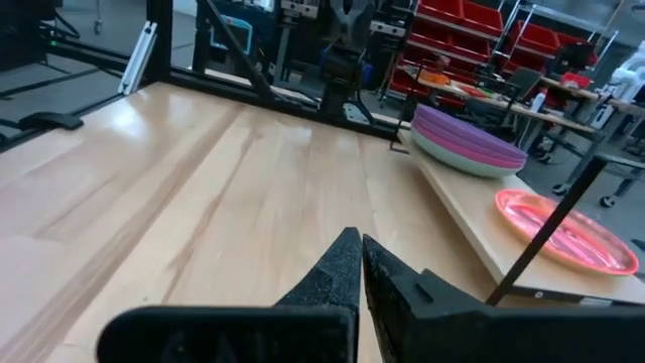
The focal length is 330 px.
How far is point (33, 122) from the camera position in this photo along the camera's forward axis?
1.315 ft

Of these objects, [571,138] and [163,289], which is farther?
[571,138]

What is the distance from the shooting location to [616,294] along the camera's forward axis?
1.082 feet

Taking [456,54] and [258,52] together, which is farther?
[456,54]

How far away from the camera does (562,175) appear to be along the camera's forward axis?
3.598 m

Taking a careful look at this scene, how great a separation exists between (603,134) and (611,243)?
3.464 metres

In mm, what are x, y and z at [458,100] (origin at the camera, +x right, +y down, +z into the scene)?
(1272, -796, 3078)

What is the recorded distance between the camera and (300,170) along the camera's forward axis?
0.478m

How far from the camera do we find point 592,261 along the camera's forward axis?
35.3cm

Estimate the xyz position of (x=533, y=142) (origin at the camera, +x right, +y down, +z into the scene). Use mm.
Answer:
(2347, -466, 3617)

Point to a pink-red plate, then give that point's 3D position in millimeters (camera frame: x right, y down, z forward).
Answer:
(569, 234), at (306, 62, 401)

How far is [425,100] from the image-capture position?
119.68 inches

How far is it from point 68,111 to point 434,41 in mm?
3544

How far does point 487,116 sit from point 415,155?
10.807 feet

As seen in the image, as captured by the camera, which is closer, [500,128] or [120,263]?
[120,263]

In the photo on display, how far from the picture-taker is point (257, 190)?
15.96 inches

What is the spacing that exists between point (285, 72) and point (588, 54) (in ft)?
10.678

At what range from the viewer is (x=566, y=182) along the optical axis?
3.384m
